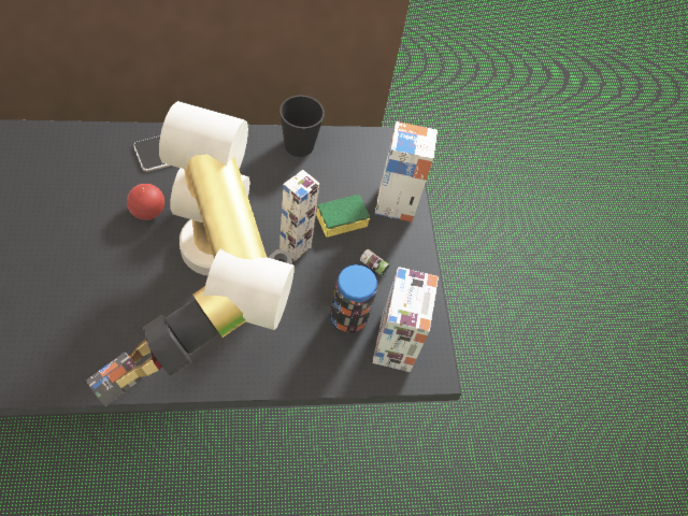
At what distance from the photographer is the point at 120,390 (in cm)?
94.5

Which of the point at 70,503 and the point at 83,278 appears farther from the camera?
the point at 70,503

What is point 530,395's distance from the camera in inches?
87.12

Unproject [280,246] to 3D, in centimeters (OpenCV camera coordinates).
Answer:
(-11.8, -2.1, 131.6)

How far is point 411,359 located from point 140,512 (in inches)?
43.48

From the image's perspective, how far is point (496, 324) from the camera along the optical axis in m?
2.334

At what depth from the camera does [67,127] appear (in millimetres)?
1421

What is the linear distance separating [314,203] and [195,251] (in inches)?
9.25

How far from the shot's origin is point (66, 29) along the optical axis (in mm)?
1616

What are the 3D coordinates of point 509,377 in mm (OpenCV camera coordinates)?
(519, 377, 2236)

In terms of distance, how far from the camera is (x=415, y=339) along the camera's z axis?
1.118m

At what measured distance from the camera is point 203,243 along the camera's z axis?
123.6 cm

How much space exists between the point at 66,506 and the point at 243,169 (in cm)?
110.5

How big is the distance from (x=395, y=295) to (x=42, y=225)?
2.183 ft

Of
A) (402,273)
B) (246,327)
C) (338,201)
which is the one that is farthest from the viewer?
(338,201)

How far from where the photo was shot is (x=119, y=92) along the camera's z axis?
179.3 cm

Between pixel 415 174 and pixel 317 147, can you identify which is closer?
pixel 415 174
